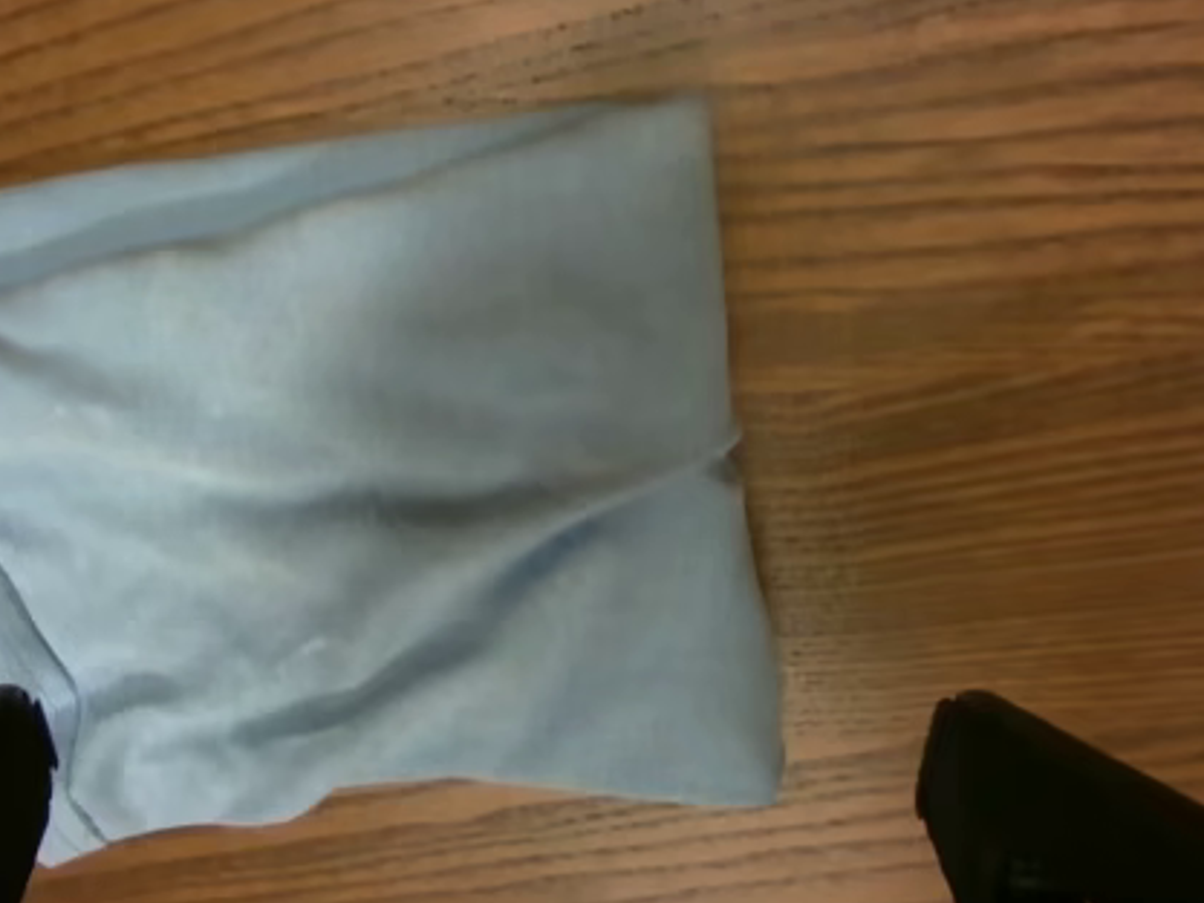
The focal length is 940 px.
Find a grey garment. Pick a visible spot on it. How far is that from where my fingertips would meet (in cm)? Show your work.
Where the fingertips would meet: pixel (483, 741), depth: about 9.5 cm
Grey garment: pixel (284, 486), depth: about 21.8 cm
Ahead = object depth - fingertip depth = 21.8 - 9.5 = 12.3 cm
Right of the fingertips: about -4.6 cm
Down from the fingertips: about -1.4 cm
Distance = sqrt(ahead^2 + right^2 + down^2) = sqrt(12.3^2 + (-4.6)^2 + (-1.4)^2) = 13.2 cm
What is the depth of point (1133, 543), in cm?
20.3
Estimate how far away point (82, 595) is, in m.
0.235
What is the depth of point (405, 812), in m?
0.253
